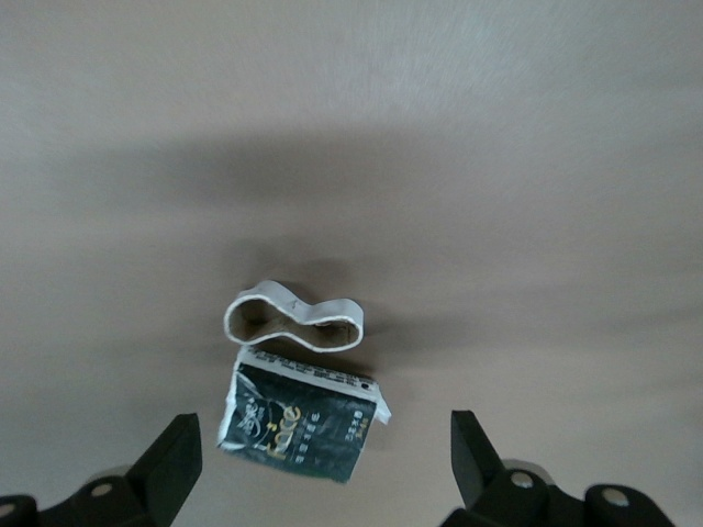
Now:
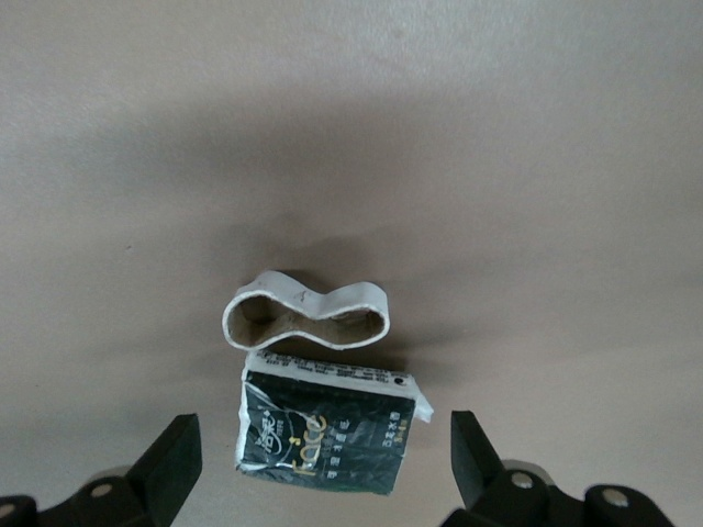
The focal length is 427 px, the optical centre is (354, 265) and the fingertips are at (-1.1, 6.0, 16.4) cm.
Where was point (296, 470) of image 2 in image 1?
[269, 452]
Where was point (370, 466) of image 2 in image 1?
[332, 455]
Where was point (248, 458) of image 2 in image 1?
[230, 438]
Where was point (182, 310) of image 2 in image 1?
[190, 305]
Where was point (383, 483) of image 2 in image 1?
[342, 472]
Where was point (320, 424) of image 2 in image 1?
[295, 414]
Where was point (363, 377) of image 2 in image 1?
[335, 379]
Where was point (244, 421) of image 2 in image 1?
[230, 405]
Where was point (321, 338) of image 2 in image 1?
[305, 341]
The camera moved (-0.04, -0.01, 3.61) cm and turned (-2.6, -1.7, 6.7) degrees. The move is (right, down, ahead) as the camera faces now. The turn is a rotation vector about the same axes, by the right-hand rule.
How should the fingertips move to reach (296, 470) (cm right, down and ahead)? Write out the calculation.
Same point in image 1: (269, 452)
Lens distortion: small
Corrected for the turn = (269, 452) rotated by (2.6, 1.7, -6.7) degrees = (304, 436)
Parallax in y = 436 - 470 = -34 px
Pixels from centre = 436 - 265 = 171 px
Depth = (focal length * move down - pixels from centre * move ahead) / parallax = (427 * (-0.01) - 171 * 3.61) / (-34) = (-4.27 - 617.31) / (-34) = -621.58 / (-34) = 18.3 cm
Right of the camera = (x - centre x) * depth / focal length = (296 - 354) * 18.3 / 427 = -2.5 cm
Down from the camera = (y - centre y) * depth / focal length = (470 - 265) * 18.3 / 427 = 8.8 cm
From the fingertips = (right, down, depth) - fingertips = (-2.5, 8.8, 18.3) - (-1.1, 6.0, 16.4) = (-1.4, 2.8, 1.9) cm
Between the fingers? no
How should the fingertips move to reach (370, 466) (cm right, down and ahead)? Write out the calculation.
Same point in image 1: (332, 455)
Lens distortion: small
Corrected for the turn = (332, 455) rotated by (2.6, 1.7, -6.7) degrees = (366, 433)
Parallax in y = 433 - 466 = -33 px
Pixels from centre = 433 - 265 = 168 px
Depth = (focal length * move down - pixels from centre * move ahead) / parallax = (427 * (-0.01) - 168 * 3.61) / (-33) = (-4.27 - 606.48) / (-33) = -610.75 / (-33) = 18.5 cm
Right of the camera = (x - centre x) * depth / focal length = (370 - 354) * 18.5 / 427 = 0.7 cm
Down from the camera = (y - centre y) * depth / focal length = (466 - 265) * 18.5 / 427 = 8.7 cm
From the fingertips = (right, down, depth) - fingertips = (0.7, 8.7, 18.5) - (-1.1, 6.0, 16.4) = (1.8, 2.7, 2.1) cm
Between the fingers? no
